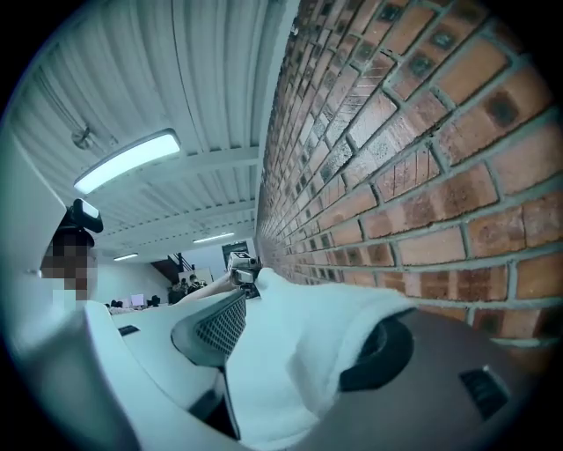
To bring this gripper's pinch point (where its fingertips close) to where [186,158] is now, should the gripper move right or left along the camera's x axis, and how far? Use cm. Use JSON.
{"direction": "left", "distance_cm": 111.1}

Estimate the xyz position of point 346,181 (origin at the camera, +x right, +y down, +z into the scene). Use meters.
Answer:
(0.143, -0.108, 0.291)

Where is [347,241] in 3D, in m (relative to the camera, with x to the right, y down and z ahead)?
(0.162, 0.037, 0.329)

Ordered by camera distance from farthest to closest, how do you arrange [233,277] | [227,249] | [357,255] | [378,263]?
[227,249]
[233,277]
[357,255]
[378,263]

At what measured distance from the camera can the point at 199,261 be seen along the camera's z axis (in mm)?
5641

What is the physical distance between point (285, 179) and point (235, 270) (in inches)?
19.83

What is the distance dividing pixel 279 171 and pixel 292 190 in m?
0.209

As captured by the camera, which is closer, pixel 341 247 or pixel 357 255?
pixel 357 255

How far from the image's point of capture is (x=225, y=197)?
2.431 metres

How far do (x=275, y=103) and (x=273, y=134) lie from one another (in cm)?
17.8

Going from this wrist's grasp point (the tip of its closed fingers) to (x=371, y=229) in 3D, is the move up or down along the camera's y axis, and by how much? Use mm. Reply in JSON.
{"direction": "up", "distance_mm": 49}

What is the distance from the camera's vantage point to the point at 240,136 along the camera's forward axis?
123.9cm

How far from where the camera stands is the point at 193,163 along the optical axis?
122.6 cm

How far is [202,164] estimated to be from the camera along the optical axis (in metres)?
1.251

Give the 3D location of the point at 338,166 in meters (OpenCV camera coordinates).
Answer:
(0.130, -0.152, 0.302)

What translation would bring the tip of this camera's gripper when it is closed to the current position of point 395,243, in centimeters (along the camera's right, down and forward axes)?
(20.5, -2.4, 9.5)

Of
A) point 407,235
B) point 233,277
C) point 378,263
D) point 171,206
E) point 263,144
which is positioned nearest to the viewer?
point 407,235

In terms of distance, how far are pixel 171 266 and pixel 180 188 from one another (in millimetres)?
5783

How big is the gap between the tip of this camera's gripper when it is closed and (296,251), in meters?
0.652

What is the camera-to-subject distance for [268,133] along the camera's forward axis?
30.82 inches

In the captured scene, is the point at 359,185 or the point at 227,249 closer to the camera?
the point at 359,185

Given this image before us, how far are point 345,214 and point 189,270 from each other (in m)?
7.558

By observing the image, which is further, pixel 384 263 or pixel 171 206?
pixel 171 206

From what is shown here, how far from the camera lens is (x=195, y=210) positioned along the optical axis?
2.520 meters

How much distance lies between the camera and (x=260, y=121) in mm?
1126

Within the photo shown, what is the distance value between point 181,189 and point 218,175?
66.3 cm

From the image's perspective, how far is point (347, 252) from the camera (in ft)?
1.099
